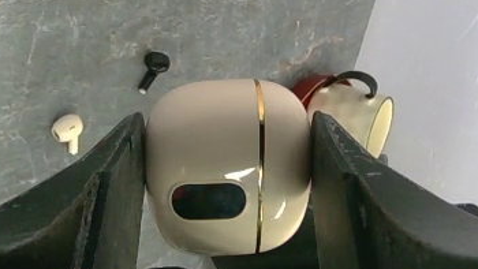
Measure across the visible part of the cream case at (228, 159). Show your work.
True size ~ 4.8 cm
Edge pixels: (228, 79), (228, 254)
Size in the image = 254 - 79 = 175 px
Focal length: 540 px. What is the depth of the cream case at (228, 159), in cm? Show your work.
Distance = focal length * true size / size in the image = 540 * 4.8 / 175 = 14.8 cm
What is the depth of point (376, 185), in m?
0.098
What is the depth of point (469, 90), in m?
0.751
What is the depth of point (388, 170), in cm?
10.7
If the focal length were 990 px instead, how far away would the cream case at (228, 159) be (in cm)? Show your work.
Distance = focal length * true size / size in the image = 990 * 4.8 / 175 = 27.2 cm
